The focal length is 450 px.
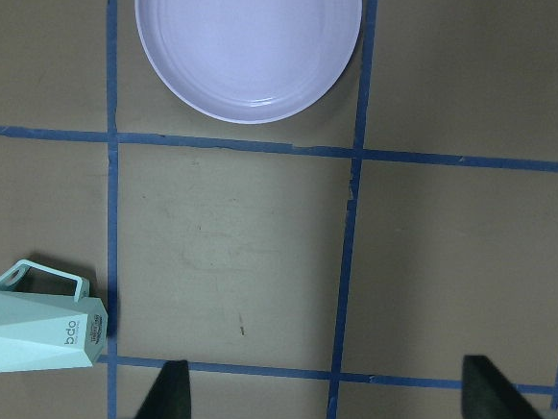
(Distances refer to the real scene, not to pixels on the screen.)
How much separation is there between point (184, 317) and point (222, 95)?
9.10 inches

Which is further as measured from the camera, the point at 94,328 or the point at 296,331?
the point at 296,331

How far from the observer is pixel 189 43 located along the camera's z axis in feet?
1.347

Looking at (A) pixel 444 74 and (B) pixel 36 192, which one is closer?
(A) pixel 444 74

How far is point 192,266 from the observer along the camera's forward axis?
46.0 cm

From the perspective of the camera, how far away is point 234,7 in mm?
406

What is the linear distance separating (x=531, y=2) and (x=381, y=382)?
1.315 ft

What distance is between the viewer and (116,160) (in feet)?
1.453

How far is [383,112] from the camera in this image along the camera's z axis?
423mm

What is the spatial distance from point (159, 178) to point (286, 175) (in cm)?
12.6

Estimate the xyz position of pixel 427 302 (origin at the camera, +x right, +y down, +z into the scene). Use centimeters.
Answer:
(15.4, 9.6, 45.8)

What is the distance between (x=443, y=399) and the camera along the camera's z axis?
47.7 cm

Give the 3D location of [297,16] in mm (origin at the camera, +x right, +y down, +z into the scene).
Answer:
(17, -175, 405)

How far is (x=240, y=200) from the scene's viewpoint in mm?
446

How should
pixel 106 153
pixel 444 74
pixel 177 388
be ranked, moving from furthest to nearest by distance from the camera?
1. pixel 106 153
2. pixel 444 74
3. pixel 177 388

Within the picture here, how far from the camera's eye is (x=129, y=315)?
0.473 metres

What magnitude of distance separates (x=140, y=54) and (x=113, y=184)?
12.9 cm

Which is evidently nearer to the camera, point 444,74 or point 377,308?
point 444,74

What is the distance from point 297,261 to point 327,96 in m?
0.166

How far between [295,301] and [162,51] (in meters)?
0.274

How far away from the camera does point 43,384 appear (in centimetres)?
49.1

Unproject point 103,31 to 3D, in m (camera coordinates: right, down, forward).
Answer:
(-0.165, -0.167, 0.420)

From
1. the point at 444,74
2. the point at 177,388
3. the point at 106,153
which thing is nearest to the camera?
the point at 177,388
